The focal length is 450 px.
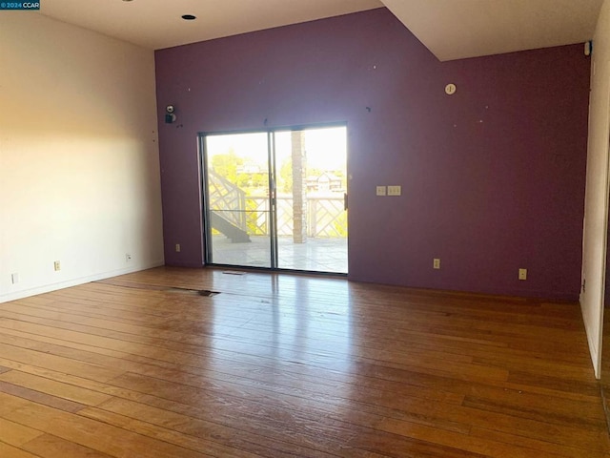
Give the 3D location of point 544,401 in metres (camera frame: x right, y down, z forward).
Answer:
(1.36, 0.97, 2.52)

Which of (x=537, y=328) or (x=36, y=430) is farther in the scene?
(x=537, y=328)

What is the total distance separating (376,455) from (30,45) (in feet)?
18.0

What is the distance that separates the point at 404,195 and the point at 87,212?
4.04 metres

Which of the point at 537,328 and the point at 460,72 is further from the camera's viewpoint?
the point at 460,72

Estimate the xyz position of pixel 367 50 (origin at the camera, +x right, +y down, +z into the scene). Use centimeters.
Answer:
(74, -211, 525)

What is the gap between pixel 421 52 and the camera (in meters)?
4.96

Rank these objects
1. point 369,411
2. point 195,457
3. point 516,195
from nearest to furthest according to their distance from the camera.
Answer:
point 195,457 < point 369,411 < point 516,195

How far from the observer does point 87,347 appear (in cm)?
350

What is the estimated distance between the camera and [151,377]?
2.96 m

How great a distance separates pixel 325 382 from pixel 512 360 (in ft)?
4.40

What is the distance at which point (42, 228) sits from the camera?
523 centimetres

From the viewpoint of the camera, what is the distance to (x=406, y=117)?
5137mm

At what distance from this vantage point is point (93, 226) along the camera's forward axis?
19.3 feet

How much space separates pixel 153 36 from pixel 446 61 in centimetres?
382

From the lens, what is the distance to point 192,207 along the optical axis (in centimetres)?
667

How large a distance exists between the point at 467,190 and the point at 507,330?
1.75 meters

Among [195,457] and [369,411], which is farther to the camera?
[369,411]

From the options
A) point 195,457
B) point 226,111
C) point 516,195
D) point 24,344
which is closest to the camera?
point 195,457

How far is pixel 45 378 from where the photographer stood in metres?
2.96

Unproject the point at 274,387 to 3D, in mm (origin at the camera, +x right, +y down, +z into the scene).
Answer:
(-192, 986, 2766)

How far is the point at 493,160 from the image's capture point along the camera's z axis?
4.76m

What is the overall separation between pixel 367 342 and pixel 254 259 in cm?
328
